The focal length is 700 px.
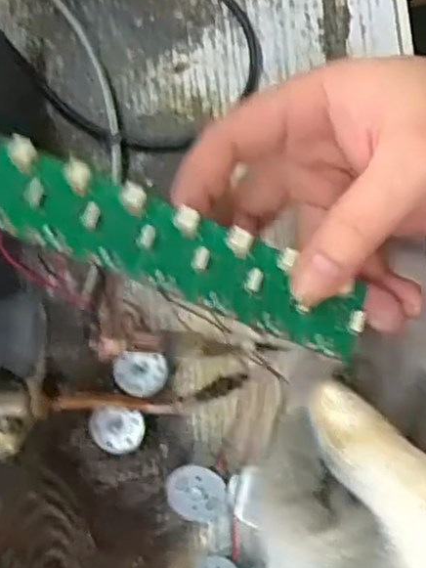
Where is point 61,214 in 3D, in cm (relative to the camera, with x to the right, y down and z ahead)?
(-5.1, -2.3, 24.2)

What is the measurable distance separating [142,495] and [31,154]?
149 mm

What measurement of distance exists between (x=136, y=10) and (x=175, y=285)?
0.18 metres

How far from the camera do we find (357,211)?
231 mm

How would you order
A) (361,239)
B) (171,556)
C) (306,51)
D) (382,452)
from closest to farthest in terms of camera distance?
(382,452), (361,239), (171,556), (306,51)

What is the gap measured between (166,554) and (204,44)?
237mm

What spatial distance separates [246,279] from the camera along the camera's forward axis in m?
0.25

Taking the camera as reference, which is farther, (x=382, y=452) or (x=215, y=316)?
(x=215, y=316)

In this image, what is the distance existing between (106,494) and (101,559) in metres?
0.03

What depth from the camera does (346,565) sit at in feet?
0.70

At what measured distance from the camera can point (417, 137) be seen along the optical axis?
0.748ft

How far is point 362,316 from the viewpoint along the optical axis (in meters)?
0.25

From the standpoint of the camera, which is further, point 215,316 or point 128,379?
point 128,379

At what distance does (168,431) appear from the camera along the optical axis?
0.30 m

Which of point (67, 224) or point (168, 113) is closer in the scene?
point (67, 224)

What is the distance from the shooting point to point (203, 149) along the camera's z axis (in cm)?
25.6

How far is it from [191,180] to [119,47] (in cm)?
13.2

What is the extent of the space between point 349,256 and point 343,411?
0.169 feet

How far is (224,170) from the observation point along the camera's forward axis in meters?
0.26

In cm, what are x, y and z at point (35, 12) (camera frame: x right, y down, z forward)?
(-9.0, -13.8, 36.7)

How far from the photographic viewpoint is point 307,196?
0.28 metres

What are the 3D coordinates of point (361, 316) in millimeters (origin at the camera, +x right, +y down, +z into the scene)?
(53, 11, 248)

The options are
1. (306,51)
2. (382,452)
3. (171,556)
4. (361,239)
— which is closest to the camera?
(382,452)
